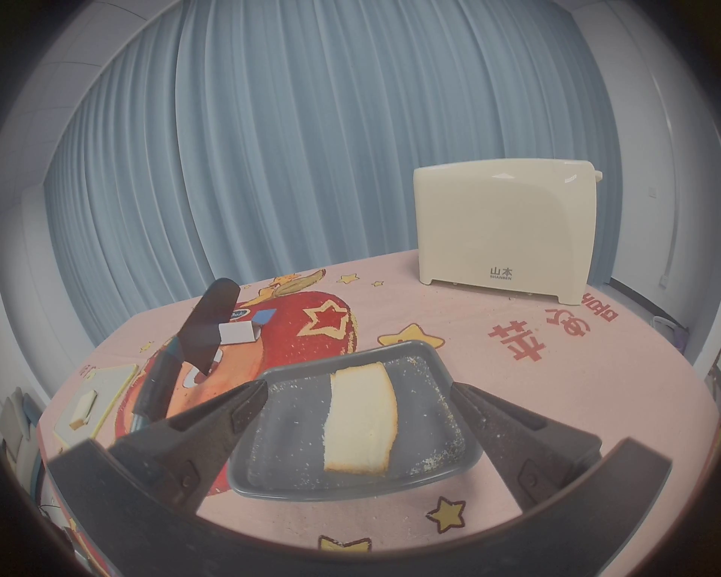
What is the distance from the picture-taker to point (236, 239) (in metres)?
0.867

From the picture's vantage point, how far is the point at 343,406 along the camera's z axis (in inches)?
4.74

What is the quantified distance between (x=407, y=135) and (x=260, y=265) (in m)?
0.942

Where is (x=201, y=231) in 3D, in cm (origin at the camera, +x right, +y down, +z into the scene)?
(-80.3, -28.5, 79.7)

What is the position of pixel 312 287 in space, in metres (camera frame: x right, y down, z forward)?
(-0.089, -0.002, 0.355)

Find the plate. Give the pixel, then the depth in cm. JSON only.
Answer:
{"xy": [286, 427], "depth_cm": 11.4}

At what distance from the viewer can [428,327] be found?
0.639 ft

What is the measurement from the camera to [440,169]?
0.199 meters

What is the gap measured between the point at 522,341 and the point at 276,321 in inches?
11.47

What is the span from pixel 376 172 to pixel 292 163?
1.223ft

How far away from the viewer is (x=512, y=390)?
0.110 m

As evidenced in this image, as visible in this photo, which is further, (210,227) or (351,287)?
(210,227)

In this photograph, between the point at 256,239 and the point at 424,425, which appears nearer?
the point at 424,425

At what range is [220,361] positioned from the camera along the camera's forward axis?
0.198m

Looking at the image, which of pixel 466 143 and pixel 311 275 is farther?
pixel 466 143

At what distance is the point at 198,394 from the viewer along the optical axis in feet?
0.499

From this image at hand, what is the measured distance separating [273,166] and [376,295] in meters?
0.831

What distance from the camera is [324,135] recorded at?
27.59 inches
